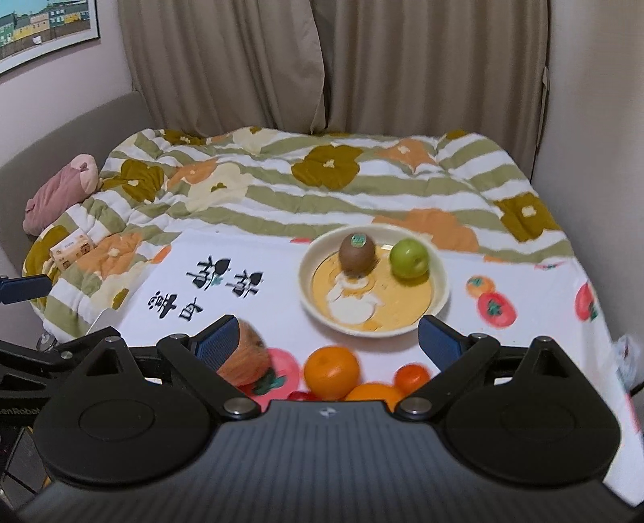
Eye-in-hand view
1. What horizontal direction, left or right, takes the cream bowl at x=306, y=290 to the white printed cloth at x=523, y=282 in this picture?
right
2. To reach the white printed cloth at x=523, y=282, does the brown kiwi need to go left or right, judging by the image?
right
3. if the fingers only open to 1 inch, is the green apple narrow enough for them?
Nope.
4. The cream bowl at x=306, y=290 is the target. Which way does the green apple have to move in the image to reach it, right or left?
left
